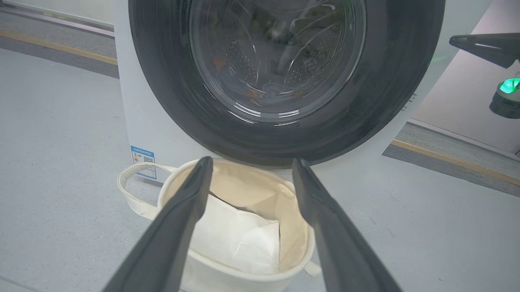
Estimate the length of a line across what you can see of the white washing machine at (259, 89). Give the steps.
True span ≈ 61.6 cm
Edge pixels: (121, 89), (430, 89)
Apparent span = 430 − 121 = 309 px
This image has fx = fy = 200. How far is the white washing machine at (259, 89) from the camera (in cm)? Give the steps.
Distance = focal length × true span ÷ apparent span = 200 × 61.6 ÷ 309 = 39.9 cm
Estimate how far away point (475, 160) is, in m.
1.127
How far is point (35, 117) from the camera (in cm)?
74.4
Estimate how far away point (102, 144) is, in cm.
71.2
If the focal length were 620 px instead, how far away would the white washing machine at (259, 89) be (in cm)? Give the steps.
Distance = focal length × true span ÷ apparent span = 620 × 61.6 ÷ 309 = 123.6 cm
